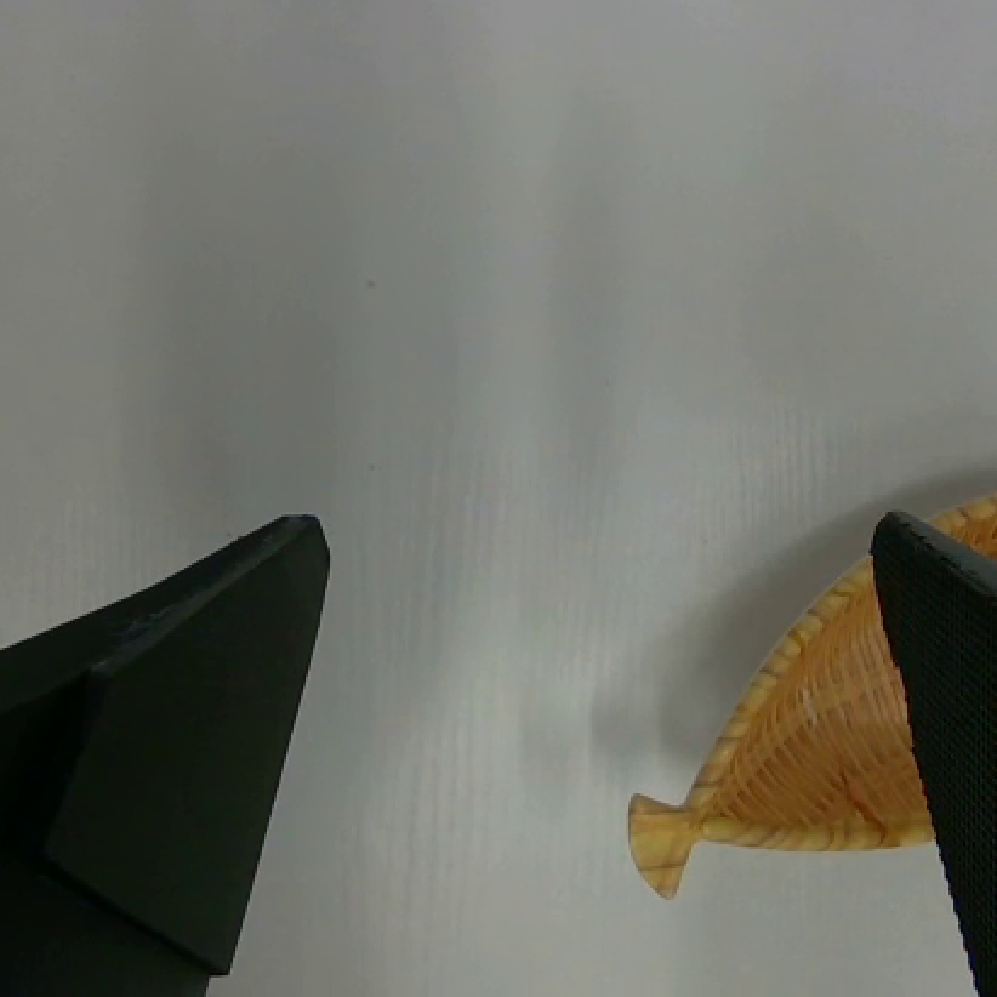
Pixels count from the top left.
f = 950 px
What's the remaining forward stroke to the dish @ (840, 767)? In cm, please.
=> about 3.6 cm
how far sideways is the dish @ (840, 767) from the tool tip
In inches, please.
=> 3.4 in right
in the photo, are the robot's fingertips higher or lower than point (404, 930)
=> higher
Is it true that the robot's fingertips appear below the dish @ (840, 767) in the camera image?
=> no
